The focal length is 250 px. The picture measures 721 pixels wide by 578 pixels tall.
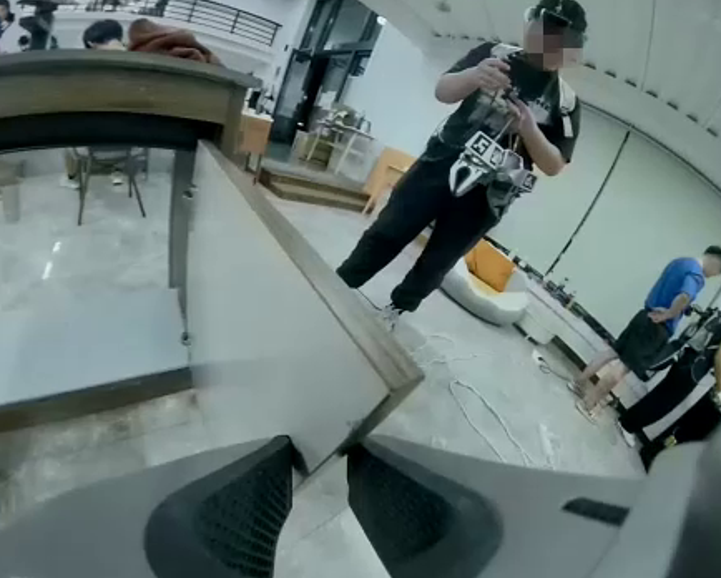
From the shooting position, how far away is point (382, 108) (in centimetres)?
364.5

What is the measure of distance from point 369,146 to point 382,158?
0.345 m

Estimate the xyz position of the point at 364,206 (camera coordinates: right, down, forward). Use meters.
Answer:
(0.071, -1.095, 3.318)

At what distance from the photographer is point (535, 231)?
2.664m

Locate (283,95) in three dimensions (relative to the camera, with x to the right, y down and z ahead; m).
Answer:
(-1.528, -4.349, 4.709)

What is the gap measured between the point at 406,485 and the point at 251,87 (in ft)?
1.260

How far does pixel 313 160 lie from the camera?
4.123 m

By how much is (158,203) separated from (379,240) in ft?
5.302

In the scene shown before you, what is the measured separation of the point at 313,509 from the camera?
19.40 inches

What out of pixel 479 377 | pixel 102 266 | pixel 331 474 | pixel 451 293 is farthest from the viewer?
pixel 451 293

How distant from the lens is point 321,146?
13.238 ft

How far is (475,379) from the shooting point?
1288 millimetres

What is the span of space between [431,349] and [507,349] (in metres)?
0.868

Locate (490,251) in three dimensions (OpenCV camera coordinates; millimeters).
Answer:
(1201, -352, 2256)

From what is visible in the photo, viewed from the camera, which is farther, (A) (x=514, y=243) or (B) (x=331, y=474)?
(A) (x=514, y=243)

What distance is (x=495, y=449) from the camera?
931mm

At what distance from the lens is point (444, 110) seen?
10.252 ft

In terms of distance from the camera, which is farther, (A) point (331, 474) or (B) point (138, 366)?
(A) point (331, 474)

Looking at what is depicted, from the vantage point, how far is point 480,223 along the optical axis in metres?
0.864

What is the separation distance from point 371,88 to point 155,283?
14.795 feet

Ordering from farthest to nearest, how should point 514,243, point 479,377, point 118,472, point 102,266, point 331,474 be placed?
point 514,243, point 479,377, point 102,266, point 331,474, point 118,472

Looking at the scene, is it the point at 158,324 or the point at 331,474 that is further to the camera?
the point at 331,474

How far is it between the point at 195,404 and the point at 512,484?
771 millimetres
